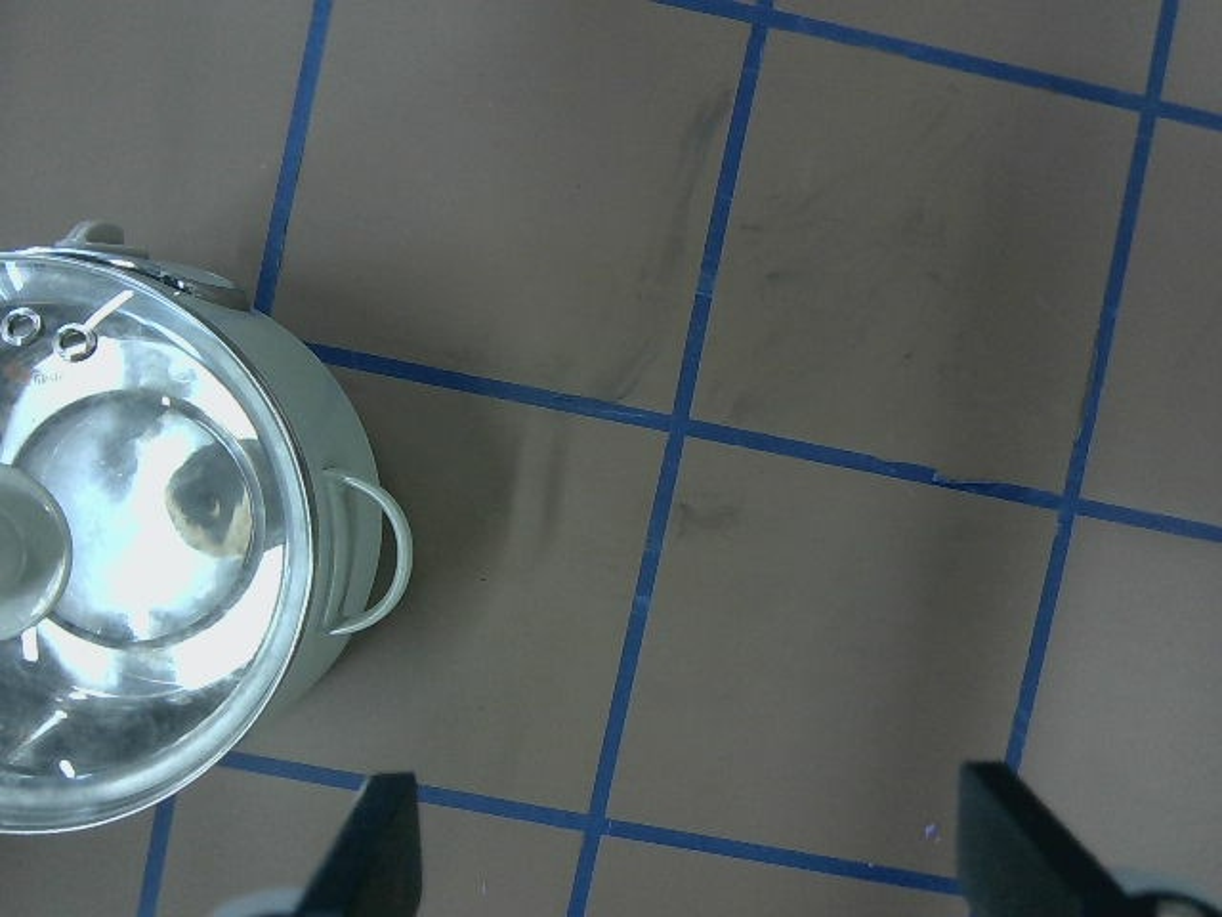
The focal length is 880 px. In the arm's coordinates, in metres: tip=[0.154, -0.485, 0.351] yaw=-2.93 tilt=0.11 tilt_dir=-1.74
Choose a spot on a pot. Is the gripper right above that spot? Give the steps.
Pot: at (193, 501)
Spot straight below the gripper: (613, 566)
Offset right in the picture ≈ -0.215 m
Offset up in the picture ≈ 0.042 m
Picture right, in the arm's axes = (cos(yaw), sin(yaw)) = (cos(-2.93), sin(-2.93)) = (-0.978, -0.210)
Picture up, in the arm's axes = (-sin(yaw), cos(yaw)) = (0.210, -0.978)
Move = offset right × picture right + offset up × picture up = -0.215 × (-0.978, -0.210) + 0.042 × (0.210, -0.978) = (0.219, 0.004) m
Target = tip + move = (0.154, -0.485) + (0.219, 0.004) = (0.373, -0.481) m
Distance to move = √(0.219² + 0.004²) = 0.219 m
Lined up (within 0.02 m)? 0.219 ≥ 0.02, so no
